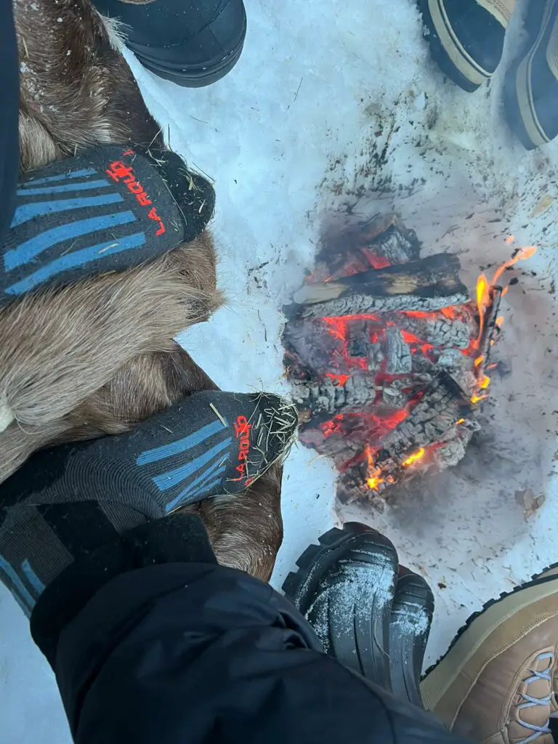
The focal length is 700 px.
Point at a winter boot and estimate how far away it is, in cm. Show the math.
Position in the image: (349, 596)
Edge pixels: (335, 530), (368, 678)
Size in the image = √((368 − 335)² + (678 − 530)²) = 152 px
Physical size ≈ 16.0 cm
Distance = focal length × physical size / size in the image = 700 × 16.0 / 152 = 73.7 cm
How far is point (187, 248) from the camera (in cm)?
62.6
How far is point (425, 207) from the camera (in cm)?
81.2
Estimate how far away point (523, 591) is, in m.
0.80
